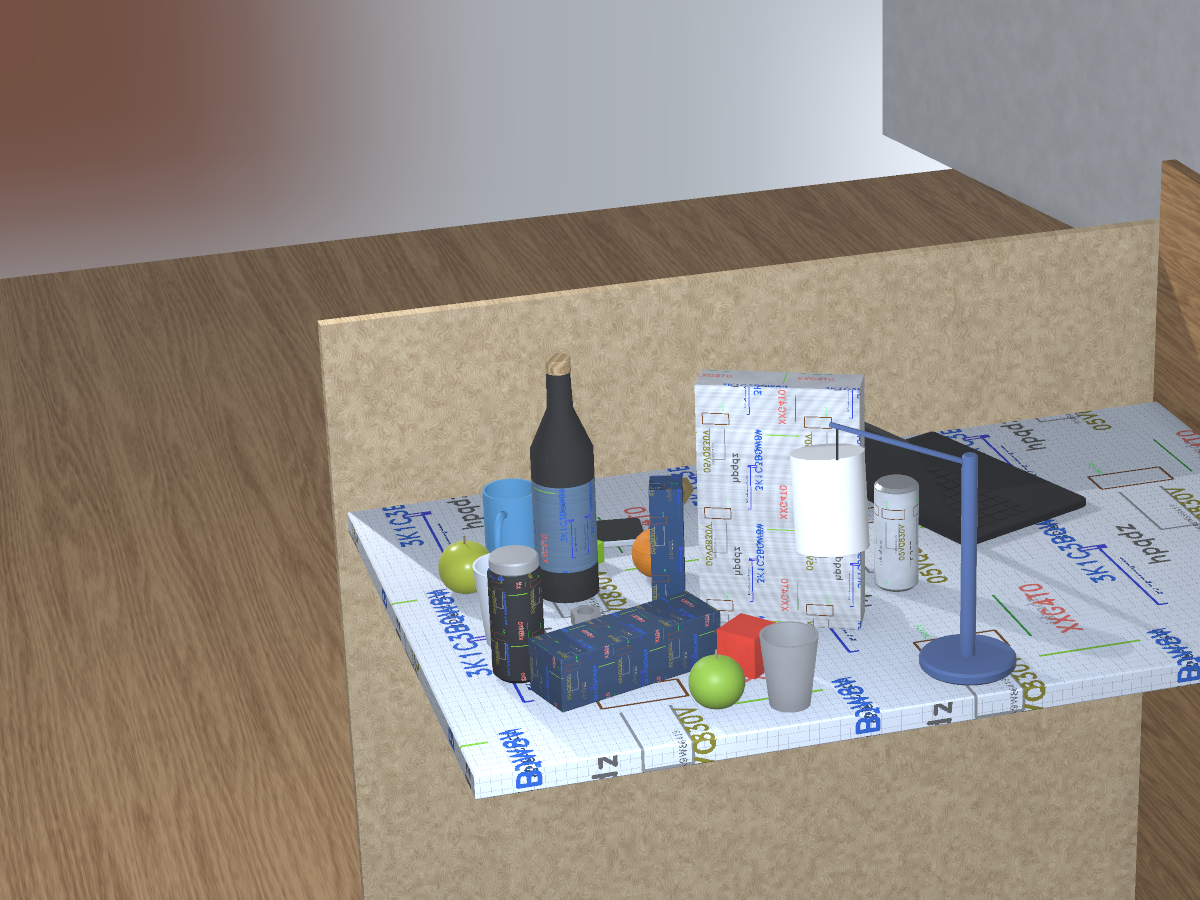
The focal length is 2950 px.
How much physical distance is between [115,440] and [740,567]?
3451 mm

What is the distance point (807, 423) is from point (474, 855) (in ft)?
3.422

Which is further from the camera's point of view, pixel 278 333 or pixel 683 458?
pixel 278 333

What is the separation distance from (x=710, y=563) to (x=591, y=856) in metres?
0.848

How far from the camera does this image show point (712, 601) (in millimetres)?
3468

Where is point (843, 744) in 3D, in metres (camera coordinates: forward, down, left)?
(4.202, 0.420, -0.347)

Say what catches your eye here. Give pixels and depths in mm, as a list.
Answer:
- cup (789, 664): 3229 mm
- box (666, 535): 3397 mm

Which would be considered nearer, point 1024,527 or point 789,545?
point 789,545

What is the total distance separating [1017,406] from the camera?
4.078 metres

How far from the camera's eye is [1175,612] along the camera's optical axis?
345.9 cm

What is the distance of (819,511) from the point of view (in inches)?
127.42

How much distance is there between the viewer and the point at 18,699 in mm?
5467

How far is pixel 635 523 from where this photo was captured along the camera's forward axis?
3737mm

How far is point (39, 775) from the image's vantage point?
17.023 ft

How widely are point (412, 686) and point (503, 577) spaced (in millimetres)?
728

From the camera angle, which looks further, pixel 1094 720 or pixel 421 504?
pixel 1094 720

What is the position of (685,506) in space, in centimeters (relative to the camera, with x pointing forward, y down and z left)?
(380.2, 7.3, -11.0)

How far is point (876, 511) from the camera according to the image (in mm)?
3513
